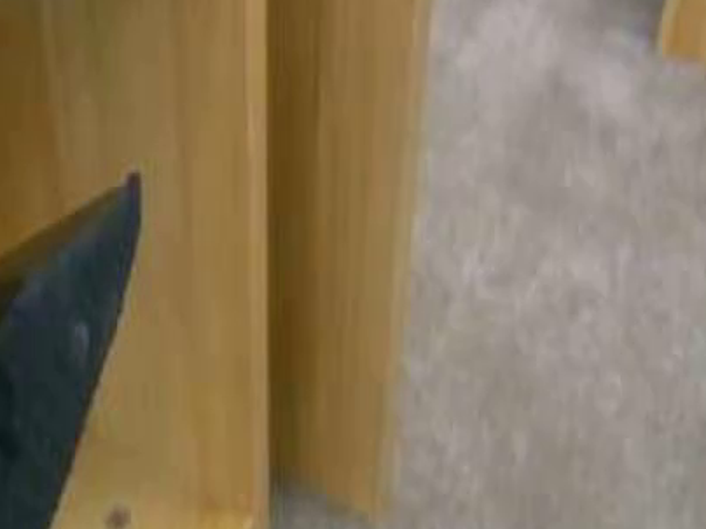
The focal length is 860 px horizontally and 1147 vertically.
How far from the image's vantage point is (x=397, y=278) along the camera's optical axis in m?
0.499

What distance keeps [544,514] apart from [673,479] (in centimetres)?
11.9

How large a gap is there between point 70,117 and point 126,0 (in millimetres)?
68

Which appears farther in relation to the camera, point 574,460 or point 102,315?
point 574,460

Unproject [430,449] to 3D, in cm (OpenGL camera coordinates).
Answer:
(5.9, -10.4, -63.8)

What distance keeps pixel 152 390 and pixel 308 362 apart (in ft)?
0.372

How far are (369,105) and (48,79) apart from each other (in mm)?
158

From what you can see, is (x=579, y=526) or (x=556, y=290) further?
(x=556, y=290)

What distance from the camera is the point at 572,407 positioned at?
689mm

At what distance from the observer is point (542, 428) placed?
2.185ft

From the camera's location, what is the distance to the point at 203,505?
1.579ft

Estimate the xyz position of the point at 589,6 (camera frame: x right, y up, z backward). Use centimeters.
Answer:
(33.4, 27.4, -117.1)

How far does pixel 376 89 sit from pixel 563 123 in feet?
1.943

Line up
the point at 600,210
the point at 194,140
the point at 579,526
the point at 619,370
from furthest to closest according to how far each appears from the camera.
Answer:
the point at 600,210 → the point at 619,370 → the point at 579,526 → the point at 194,140

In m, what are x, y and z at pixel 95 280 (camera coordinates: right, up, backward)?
(-0.034, -0.001, -0.114)

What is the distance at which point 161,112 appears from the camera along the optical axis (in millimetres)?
386

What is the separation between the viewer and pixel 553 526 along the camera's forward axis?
60.2 cm

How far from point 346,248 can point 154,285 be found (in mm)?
114

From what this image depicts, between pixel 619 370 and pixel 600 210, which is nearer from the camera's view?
pixel 619 370

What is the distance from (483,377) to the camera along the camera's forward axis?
0.697 meters

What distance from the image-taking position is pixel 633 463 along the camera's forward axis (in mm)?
655

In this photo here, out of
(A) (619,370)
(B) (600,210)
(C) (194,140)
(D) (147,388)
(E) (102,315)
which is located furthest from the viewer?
(B) (600,210)

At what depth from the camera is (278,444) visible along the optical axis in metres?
0.591
